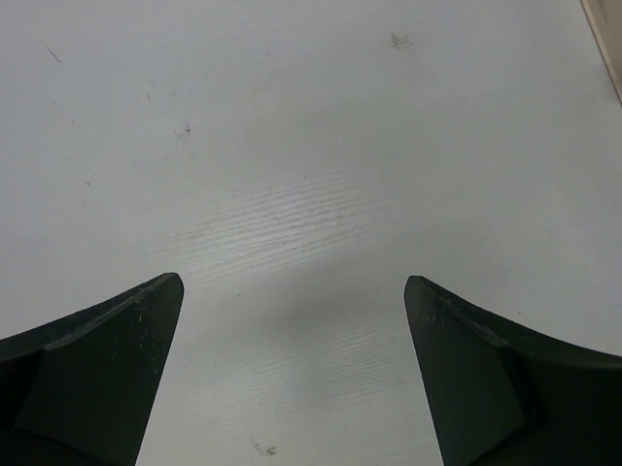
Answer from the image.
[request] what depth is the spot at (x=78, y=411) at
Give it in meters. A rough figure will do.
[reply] It's 0.08 m away.
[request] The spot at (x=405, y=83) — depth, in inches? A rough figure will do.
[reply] 12 in, roughly.
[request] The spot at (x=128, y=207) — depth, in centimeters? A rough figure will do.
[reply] Around 31 cm.
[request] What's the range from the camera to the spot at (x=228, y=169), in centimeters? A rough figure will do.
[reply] Around 31 cm.
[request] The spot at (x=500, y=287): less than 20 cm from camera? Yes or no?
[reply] No.
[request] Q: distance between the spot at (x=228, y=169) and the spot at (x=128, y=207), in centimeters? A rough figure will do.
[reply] 9 cm or so.
